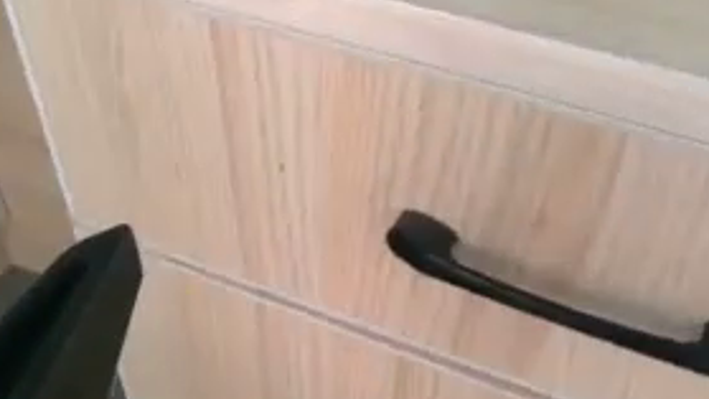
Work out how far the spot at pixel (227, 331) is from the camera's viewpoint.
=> Around 39.8 centimetres.
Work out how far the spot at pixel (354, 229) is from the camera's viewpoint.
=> Around 30.6 centimetres.
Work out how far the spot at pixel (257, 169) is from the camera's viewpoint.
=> Around 30.6 centimetres.
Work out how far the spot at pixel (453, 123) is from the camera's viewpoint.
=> Around 25.5 centimetres.
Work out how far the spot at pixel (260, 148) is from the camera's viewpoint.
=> Around 29.8 centimetres.
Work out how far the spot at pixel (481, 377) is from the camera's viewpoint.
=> Around 33.6 centimetres.
